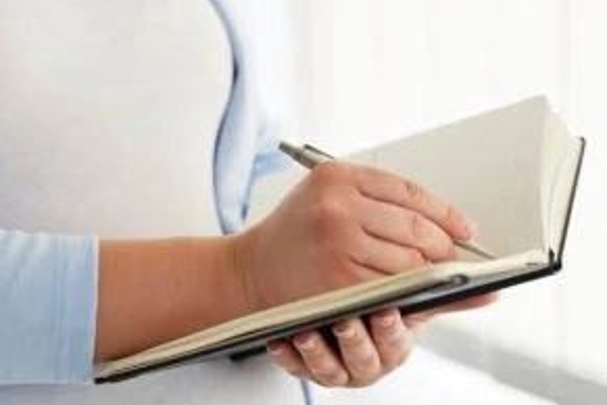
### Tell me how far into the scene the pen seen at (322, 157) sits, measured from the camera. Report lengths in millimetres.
around 1019 millimetres

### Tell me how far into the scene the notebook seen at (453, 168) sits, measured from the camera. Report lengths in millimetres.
around 1005 millimetres

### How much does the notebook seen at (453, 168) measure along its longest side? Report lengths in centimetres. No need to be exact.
around 26 centimetres

